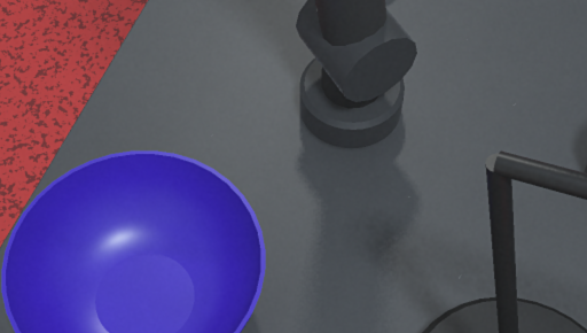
Estimate how far from the lens the bowl at <133, 270> is. A rough figure will do. Don't use digits. twenty-nine inches
What distance is point <383, 2> from the camera at? A rough figure will do. Don't use digits. twenty-seven inches
Would you say point <49, 59> or point <345, 136> is farther from the camera? point <49, 59>
distance from camera to point <362, 105>? A rough figure will do. Don't use digits. thirty-one inches
Give an estimate of the distance between point <362, 105> and the bowl at <133, 270>. A rough figure will do. Don't use digits. nine inches
Where along the depth axis is point <509, 95>, counting from the camera? A rough figure will do. Don't use digits. thirty-three inches
Measure the straight-line distance from point <345, 136> to point <329, 110>. A rough figure will do. Don't use digits. one inch
